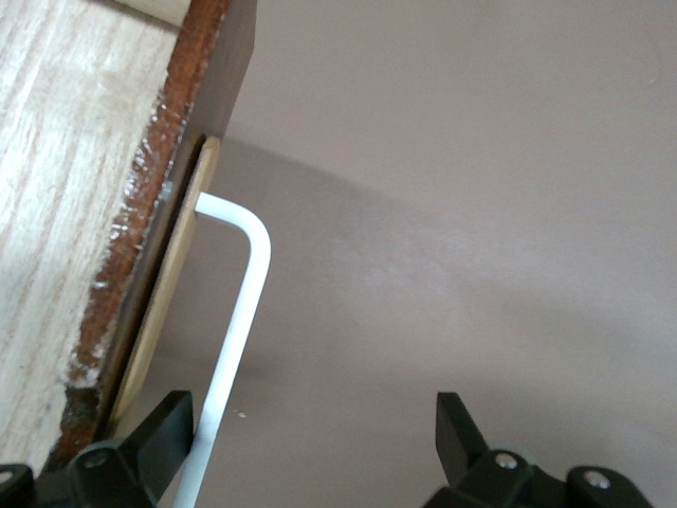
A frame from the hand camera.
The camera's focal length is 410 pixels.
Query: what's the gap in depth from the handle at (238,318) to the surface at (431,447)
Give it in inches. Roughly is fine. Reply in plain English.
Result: How much farther the surface at (431,447) is than the handle at (238,318) from the camera: 7 in.
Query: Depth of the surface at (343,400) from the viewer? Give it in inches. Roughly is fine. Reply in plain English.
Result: Measured from the camera, the surface at (343,400) is 12 in away.
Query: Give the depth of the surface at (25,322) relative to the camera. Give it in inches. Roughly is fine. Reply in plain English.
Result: The z-distance from the camera to the surface at (25,322) is 6 in.
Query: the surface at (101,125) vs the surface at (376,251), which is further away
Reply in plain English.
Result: For the surface at (101,125) versus the surface at (376,251), the deeper object is the surface at (376,251).
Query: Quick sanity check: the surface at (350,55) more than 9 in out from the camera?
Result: Yes
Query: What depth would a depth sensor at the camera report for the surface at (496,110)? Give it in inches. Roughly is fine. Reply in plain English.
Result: The z-distance from the camera to the surface at (496,110) is 14 in.
